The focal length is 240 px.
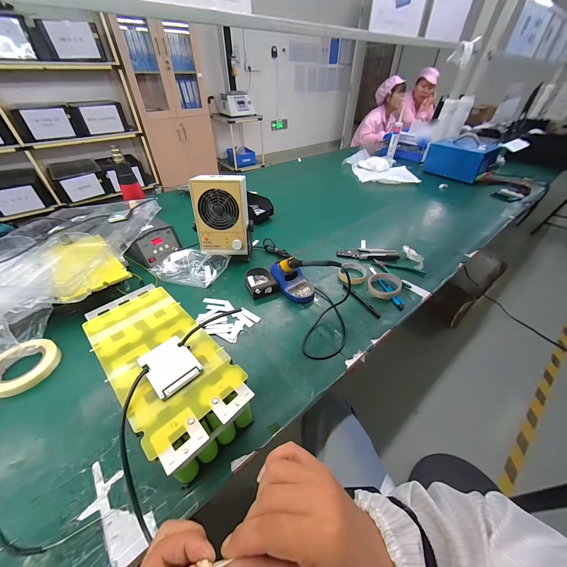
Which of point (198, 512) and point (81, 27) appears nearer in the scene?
point (198, 512)

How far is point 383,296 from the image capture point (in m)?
0.655

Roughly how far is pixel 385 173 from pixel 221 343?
1.235 m

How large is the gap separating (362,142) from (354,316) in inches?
69.08

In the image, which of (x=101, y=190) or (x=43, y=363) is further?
(x=101, y=190)

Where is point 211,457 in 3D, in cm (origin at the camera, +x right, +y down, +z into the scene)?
(-10.9, 26.6, 36.7)

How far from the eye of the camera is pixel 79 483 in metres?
0.354

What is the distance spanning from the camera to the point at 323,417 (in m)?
0.568

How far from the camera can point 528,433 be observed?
3.519 ft

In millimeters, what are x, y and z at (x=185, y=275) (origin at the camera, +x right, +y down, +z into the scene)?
(-282, -23, 693)

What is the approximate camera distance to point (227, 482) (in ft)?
1.165

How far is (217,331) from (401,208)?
1136 mm

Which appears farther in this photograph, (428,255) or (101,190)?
(101,190)

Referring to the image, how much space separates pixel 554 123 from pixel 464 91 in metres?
1.127

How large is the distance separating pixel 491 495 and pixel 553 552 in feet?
0.180

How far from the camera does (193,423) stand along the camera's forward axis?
0.949 feet

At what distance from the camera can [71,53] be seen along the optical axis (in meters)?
1.778

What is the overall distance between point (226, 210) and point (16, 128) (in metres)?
2.418

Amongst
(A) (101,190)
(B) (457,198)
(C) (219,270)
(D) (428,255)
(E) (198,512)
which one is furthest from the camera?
(A) (101,190)

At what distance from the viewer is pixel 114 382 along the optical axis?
12.88 inches

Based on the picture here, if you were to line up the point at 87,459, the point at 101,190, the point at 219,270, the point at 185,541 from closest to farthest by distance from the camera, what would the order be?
the point at 185,541, the point at 87,459, the point at 219,270, the point at 101,190

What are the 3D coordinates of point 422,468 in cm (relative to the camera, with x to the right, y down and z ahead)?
(50.5, 67.2, 87.0)

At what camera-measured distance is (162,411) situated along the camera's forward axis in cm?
30.0
